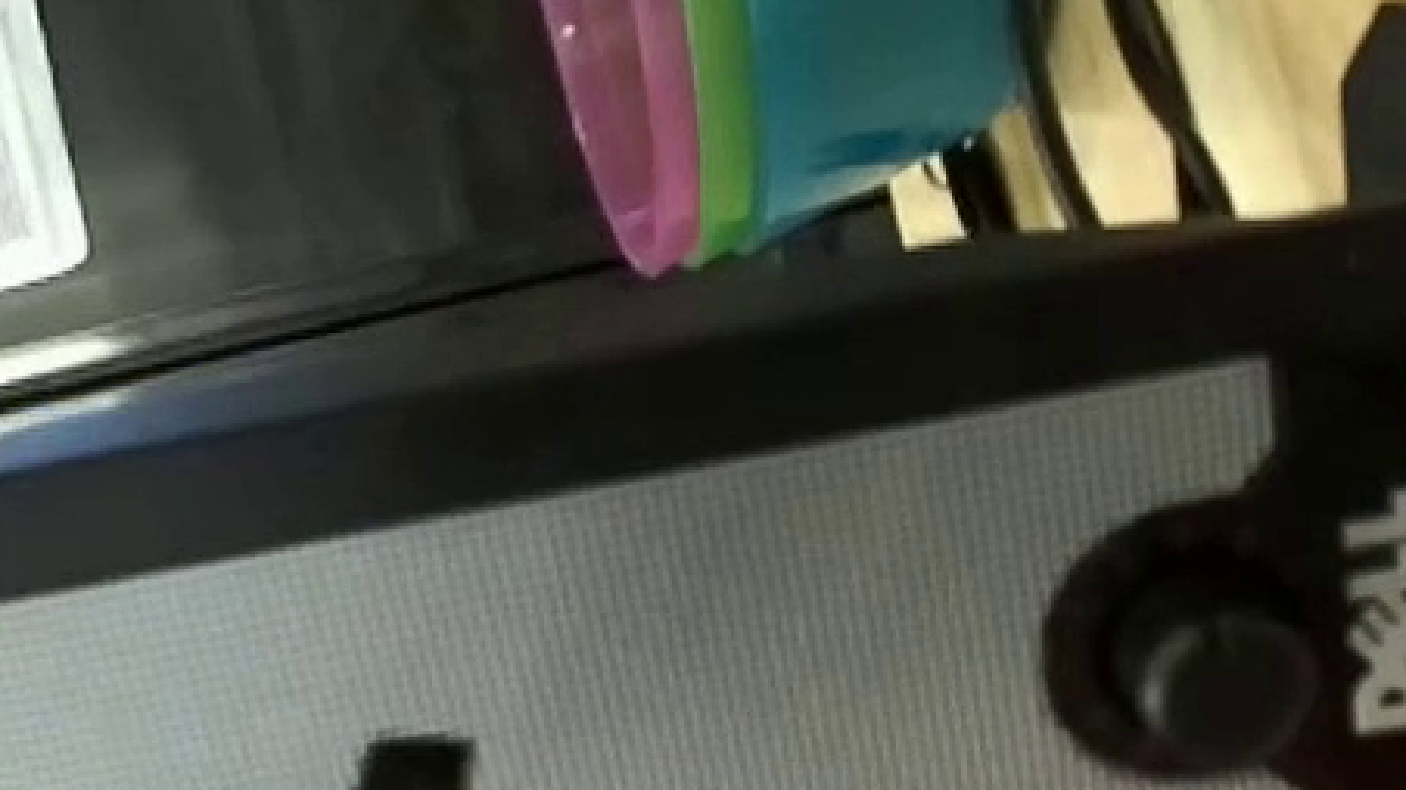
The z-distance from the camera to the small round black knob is 17.0 centimeters.
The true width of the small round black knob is 1.5 centimeters.
